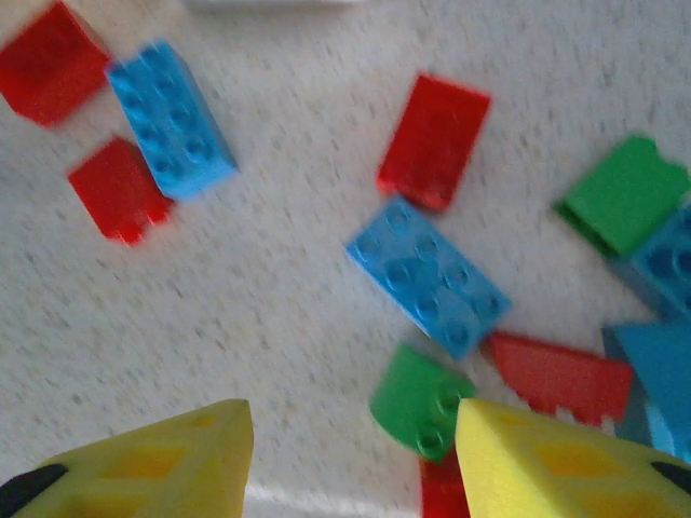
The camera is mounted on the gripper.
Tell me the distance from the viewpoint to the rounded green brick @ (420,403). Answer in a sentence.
The rounded green brick @ (420,403) lies at roughly 6.0 inches from the camera.
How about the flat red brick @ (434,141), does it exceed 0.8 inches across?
Yes
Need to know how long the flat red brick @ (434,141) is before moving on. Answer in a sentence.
The overall length of the flat red brick @ (434,141) works out to 1.9 inches.
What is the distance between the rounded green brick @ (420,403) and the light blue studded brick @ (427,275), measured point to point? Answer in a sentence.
The Euclidean distance from the rounded green brick @ (420,403) to the light blue studded brick @ (427,275) measures 1.9 inches.
